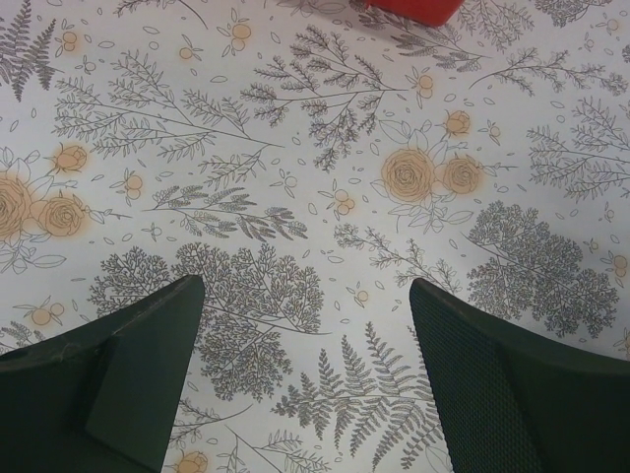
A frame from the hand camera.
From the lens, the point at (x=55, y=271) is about 10.0 inches away.
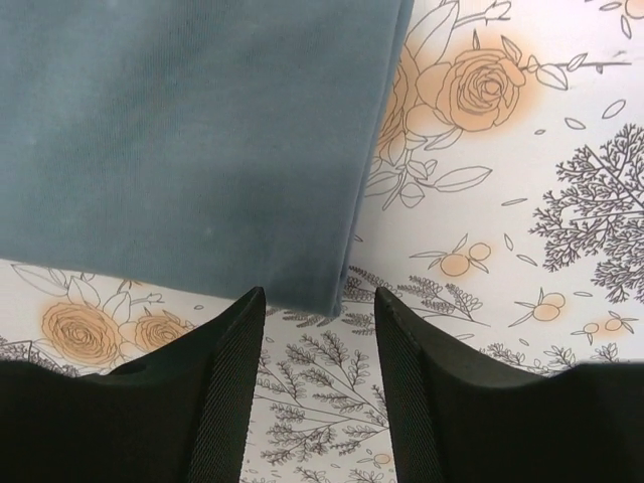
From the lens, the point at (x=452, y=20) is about 4.8 inches away.
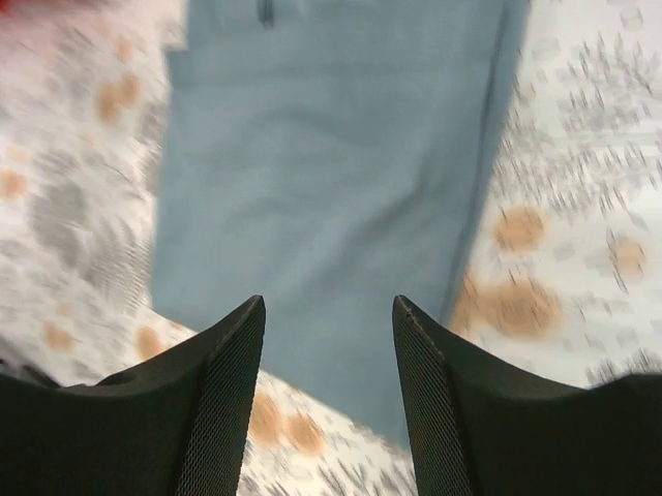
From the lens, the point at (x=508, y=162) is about 7.6 inches away.
